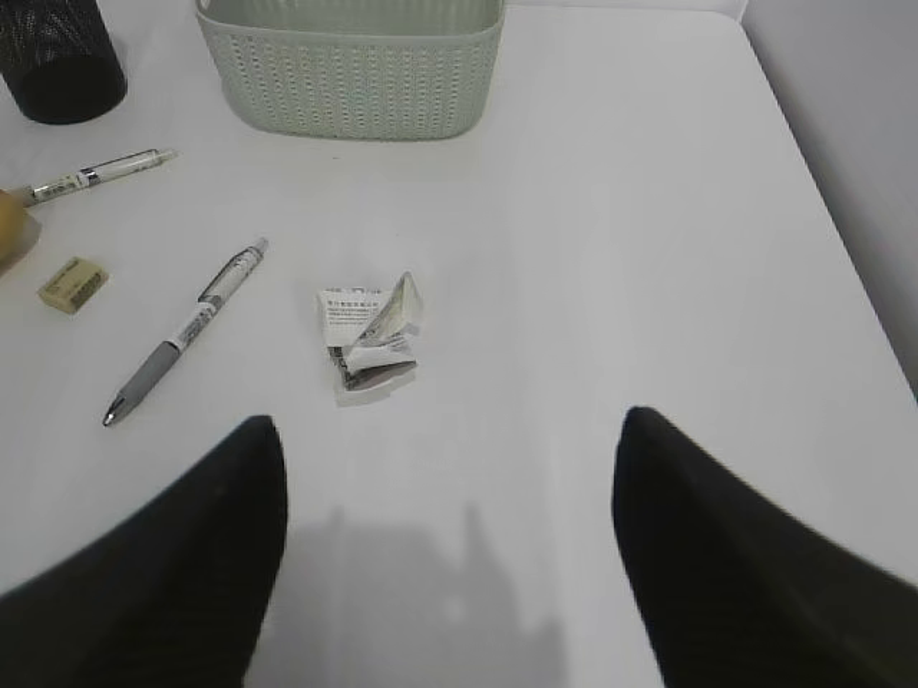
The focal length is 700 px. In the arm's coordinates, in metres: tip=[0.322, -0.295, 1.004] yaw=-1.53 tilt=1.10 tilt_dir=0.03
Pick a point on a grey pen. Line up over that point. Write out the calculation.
Grey pen: at (240, 265)
Where the gripper would land: below the picture
Error right in the picture ~ -0.124 m
Error up in the picture ~ 0.243 m
Picture right, in the arm's axes = (cos(yaw), sin(yaw)) = (cos(-1.53), sin(-1.53)) = (0.041, -0.999)
Picture up, in the arm's axes = (-sin(yaw), cos(yaw)) = (0.999, 0.041)
Move = error right * picture right + error up * picture up = -0.124 * (0.041, -0.999) + 0.243 * (0.999, 0.041) = (0.238, 0.134) m
New position = tip + move = (0.322, -0.295) + (0.238, 0.134) = (0.560, -0.161) m
Distance to move = sqrt(0.238**2 + 0.134**2) = 0.273 m
Already lined up (within 0.02 m)? 0.273 >= 0.02, so no
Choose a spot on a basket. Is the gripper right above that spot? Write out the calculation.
Basket: at (393, 70)
Where the gripper would land: below the picture
Error right in the picture ~ -0.031 m
Error up in the picture ~ 0.366 m
Picture right, in the arm's axes = (cos(yaw), sin(yaw)) = (cos(-1.53), sin(-1.53)) = (0.041, -0.999)
Picture up, in the arm's axes = (-sin(yaw), cos(yaw)) = (0.999, 0.041)
Move = error right * picture right + error up * picture up = -0.031 * (0.041, -0.999) + 0.366 * (0.999, 0.041) = (0.364, 0.046) m
New position = tip + move = (0.322, -0.295) + (0.364, 0.046) = (0.686, -0.249) m
Distance to move = sqrt(0.364**2 + 0.046**2) = 0.367 m
Lined up (within 0.02 m)? 0.367 >= 0.02, so no
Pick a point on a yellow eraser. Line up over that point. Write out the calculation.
Yellow eraser: at (78, 280)
Where the gripper would land: below the picture
Error right in the picture ~ -0.215 m
Error up in the picture ~ 0.228 m
Picture right, in the arm's axes = (cos(yaw), sin(yaw)) = (cos(-1.53), sin(-1.53)) = (0.041, -0.999)
Picture up, in the arm's axes = (-sin(yaw), cos(yaw)) = (0.999, 0.041)
Move = error right * picture right + error up * picture up = -0.215 * (0.041, -0.999) + 0.228 * (0.999, 0.041) = (0.219, 0.224) m
New position = tip + move = (0.322, -0.295) + (0.219, 0.224) = (0.541, -0.071) m
Distance to move = sqrt(0.219**2 + 0.224**2) = 0.313 m
Already lined up (within 0.02 m)? 0.313 >= 0.02, so no
